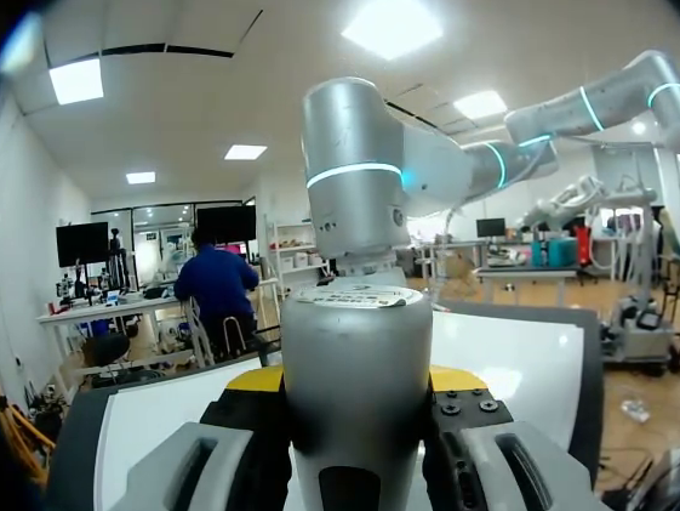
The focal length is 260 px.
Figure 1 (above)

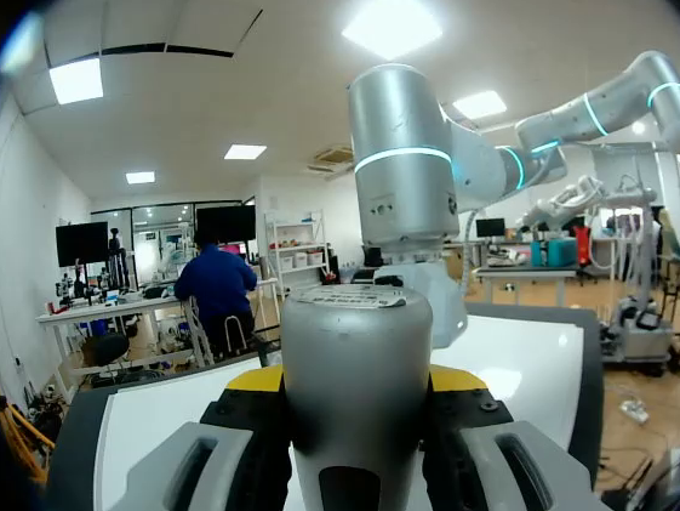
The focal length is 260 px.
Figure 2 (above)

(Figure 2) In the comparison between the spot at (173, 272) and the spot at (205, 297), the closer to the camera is the spot at (205, 297).
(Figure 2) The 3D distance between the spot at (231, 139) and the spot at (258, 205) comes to 6.4 feet.
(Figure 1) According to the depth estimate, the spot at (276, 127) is 10.1 feet from the camera.
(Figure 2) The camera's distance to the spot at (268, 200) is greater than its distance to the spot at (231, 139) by 6.1 feet.
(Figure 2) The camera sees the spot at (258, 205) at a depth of 16.7 feet.
